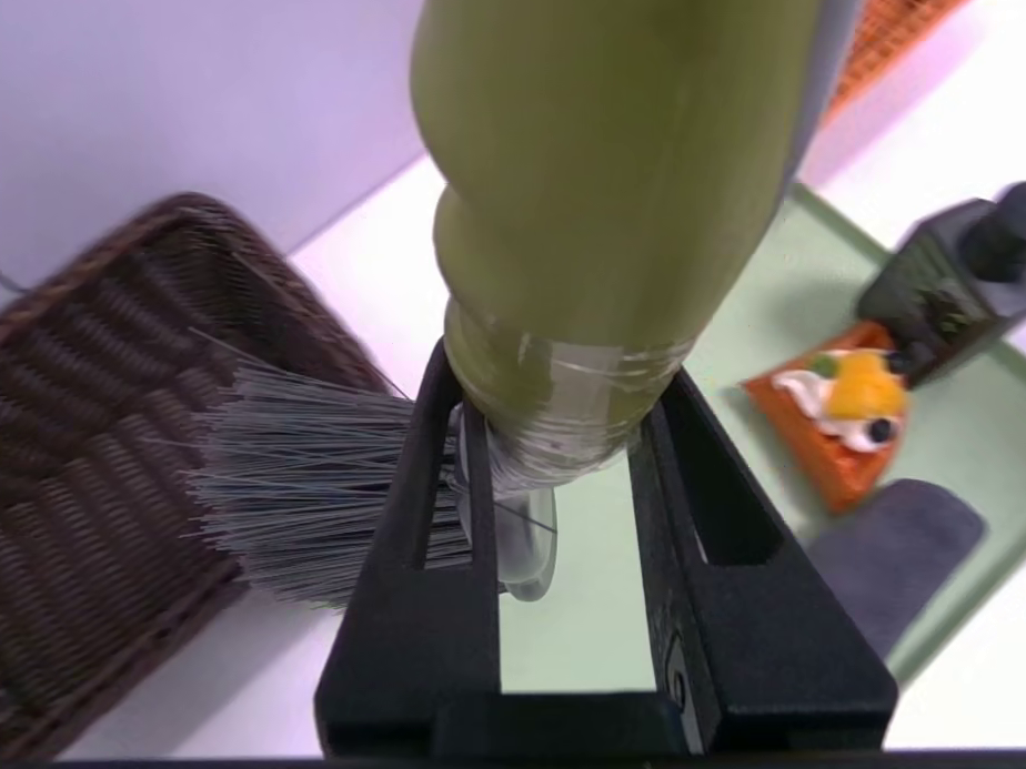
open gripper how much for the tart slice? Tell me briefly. About 0.064 meters.
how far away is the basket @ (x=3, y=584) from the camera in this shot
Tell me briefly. Roughly 0.417 meters.
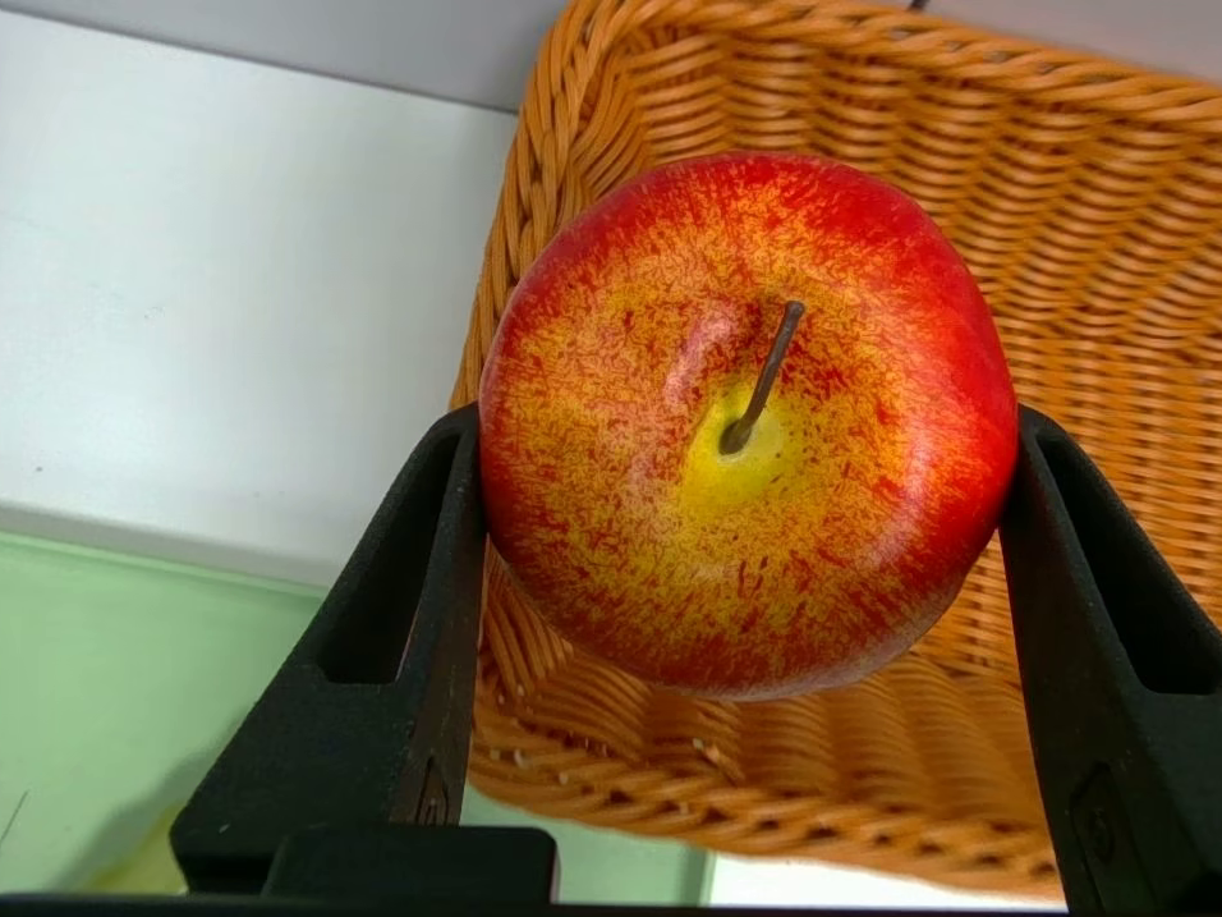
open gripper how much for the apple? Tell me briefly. About 0.068 meters.
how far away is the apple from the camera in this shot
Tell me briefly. Roughly 0.098 meters.
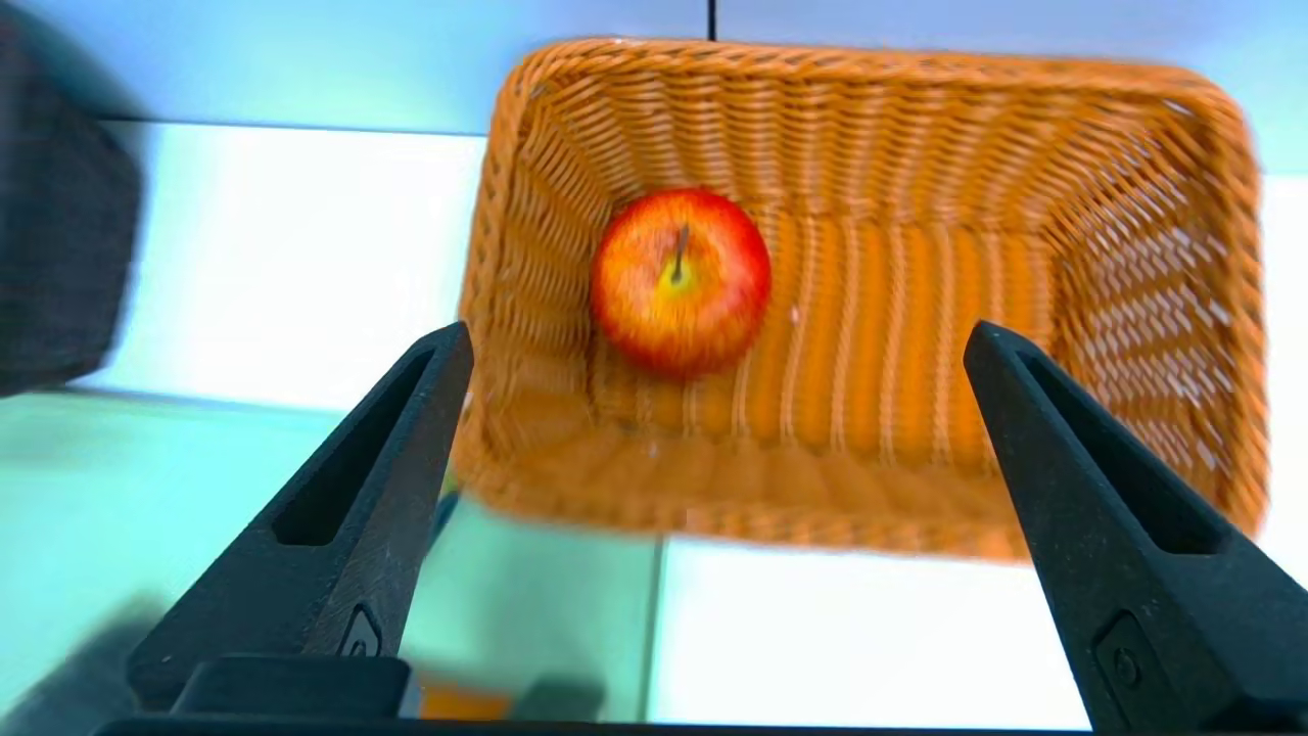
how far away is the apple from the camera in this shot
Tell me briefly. Roughly 0.263 meters.
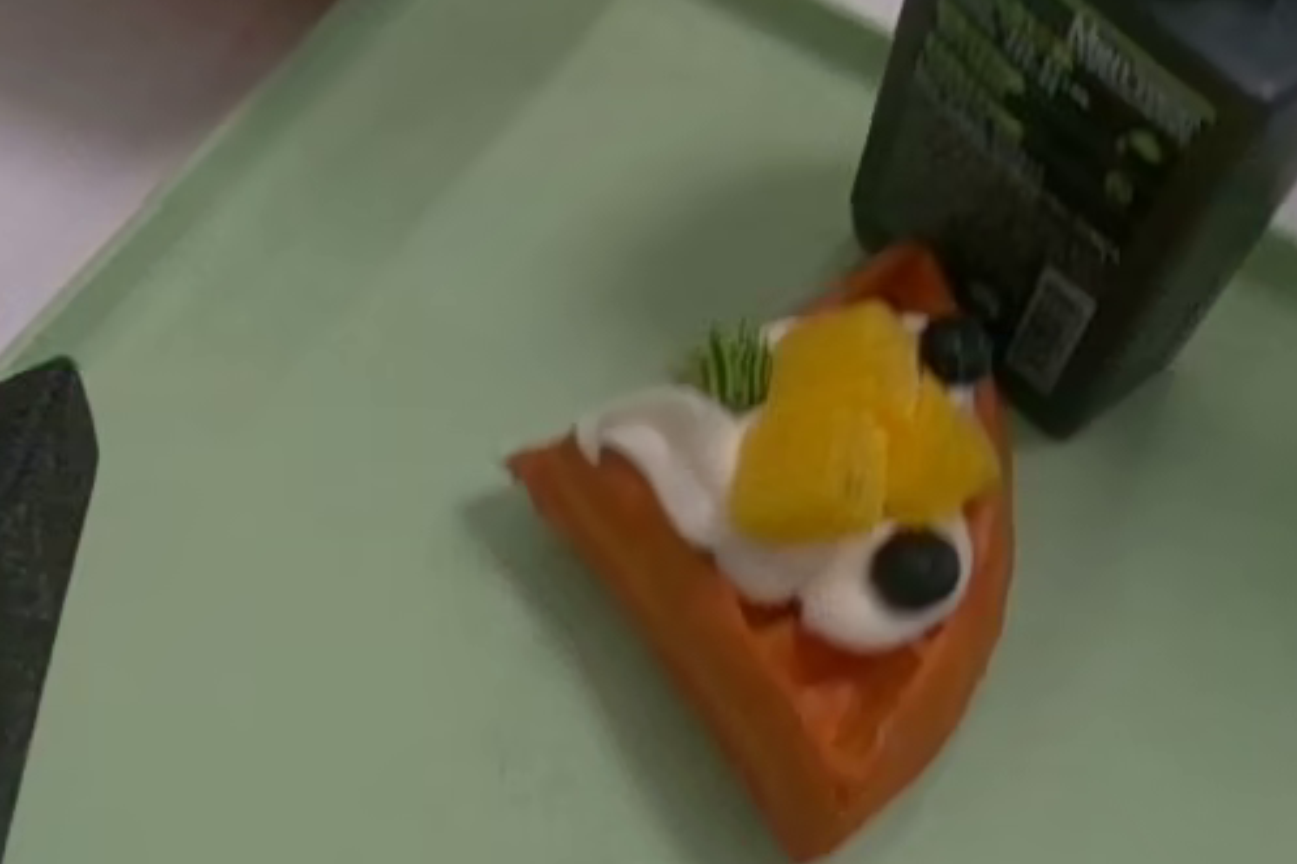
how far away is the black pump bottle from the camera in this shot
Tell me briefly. Roughly 0.228 meters.
